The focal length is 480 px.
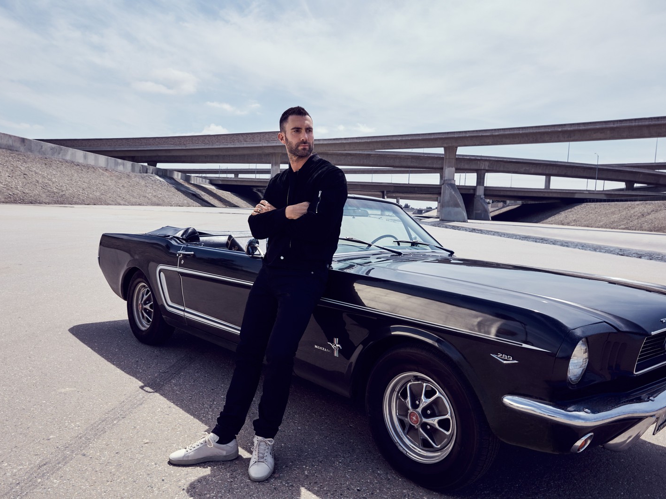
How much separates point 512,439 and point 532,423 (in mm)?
122

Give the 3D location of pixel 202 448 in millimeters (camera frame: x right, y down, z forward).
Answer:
(-708, 1085, 2604)

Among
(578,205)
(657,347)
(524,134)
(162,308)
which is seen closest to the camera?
(657,347)

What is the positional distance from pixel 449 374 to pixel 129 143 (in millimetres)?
68330

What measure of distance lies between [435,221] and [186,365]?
3668cm

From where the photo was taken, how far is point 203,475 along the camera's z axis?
251 cm

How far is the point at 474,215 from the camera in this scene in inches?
2582

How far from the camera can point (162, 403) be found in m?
3.34

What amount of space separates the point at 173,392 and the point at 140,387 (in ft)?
0.94

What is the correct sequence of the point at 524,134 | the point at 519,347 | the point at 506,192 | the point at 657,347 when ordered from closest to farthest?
the point at 519,347 < the point at 657,347 < the point at 524,134 < the point at 506,192

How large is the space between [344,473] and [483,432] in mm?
816

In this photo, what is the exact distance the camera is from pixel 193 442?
9.17 feet

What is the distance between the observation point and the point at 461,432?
2.25 m

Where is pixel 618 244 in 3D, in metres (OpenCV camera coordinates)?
(11.53, -0.19, 19.53)

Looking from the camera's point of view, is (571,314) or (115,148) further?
(115,148)

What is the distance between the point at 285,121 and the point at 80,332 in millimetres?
3480

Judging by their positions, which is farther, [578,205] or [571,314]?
[578,205]

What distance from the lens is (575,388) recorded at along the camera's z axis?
2.11 meters

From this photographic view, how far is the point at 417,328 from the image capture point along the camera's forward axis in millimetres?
2389

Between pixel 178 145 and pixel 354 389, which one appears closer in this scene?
pixel 354 389

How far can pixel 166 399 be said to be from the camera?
3.41 meters

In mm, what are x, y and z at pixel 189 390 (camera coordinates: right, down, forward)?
(-1071, 1053, 3564)

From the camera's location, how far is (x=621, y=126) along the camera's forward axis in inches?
1292
